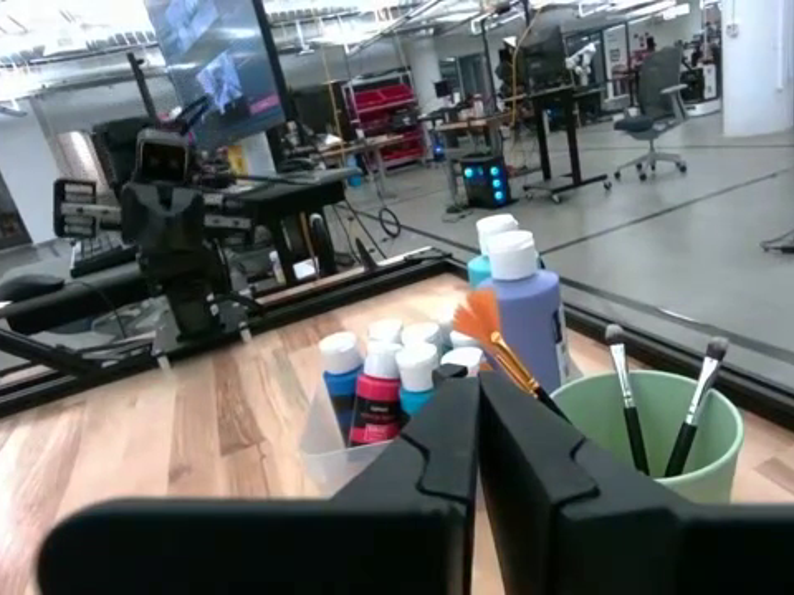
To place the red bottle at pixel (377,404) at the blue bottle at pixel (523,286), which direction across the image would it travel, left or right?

right

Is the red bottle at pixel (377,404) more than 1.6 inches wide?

no

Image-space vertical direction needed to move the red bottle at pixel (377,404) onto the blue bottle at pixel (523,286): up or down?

up

